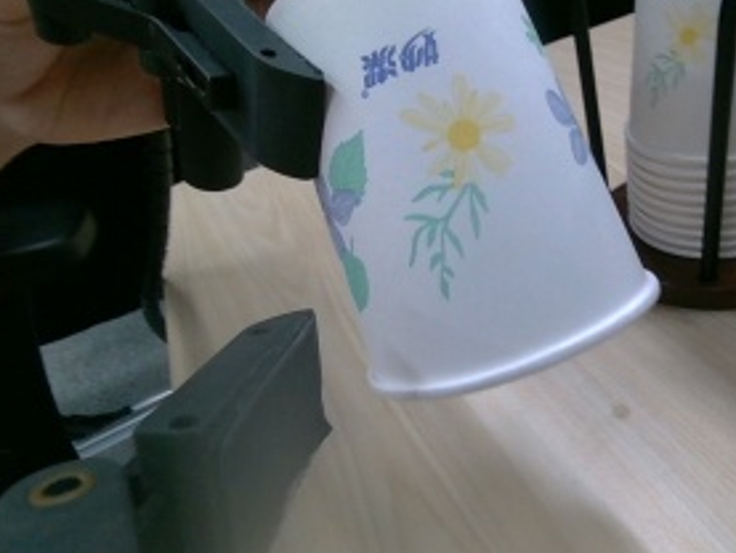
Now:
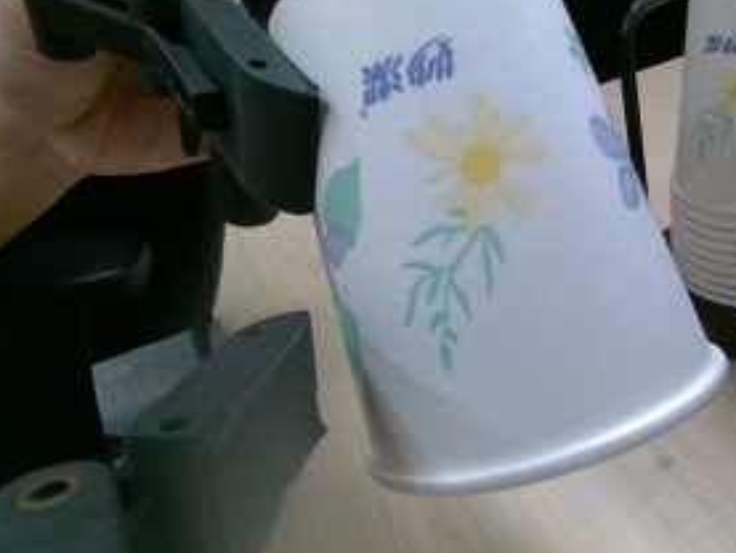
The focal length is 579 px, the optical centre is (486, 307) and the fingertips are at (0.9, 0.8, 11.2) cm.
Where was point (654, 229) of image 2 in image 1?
[600, 181]
